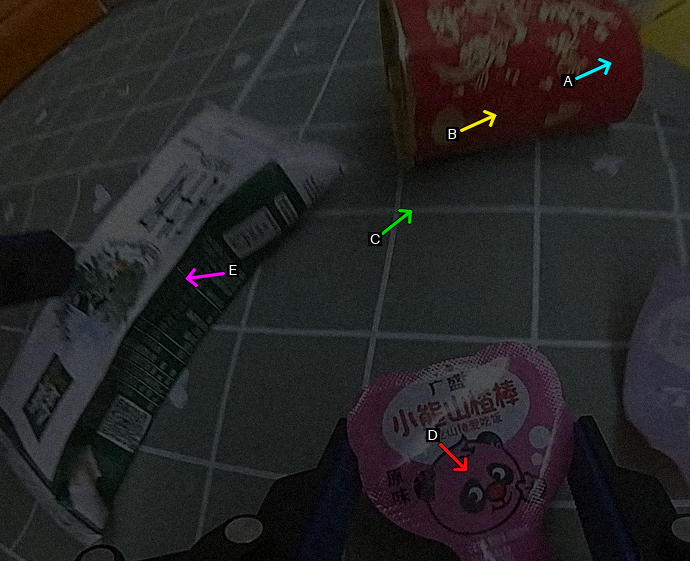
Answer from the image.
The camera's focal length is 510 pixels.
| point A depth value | 14.1 cm |
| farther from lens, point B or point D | Point B |
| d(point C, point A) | 8.7 cm |
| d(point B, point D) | 10.5 cm |
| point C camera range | 18.4 cm |
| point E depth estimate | 17.4 cm |
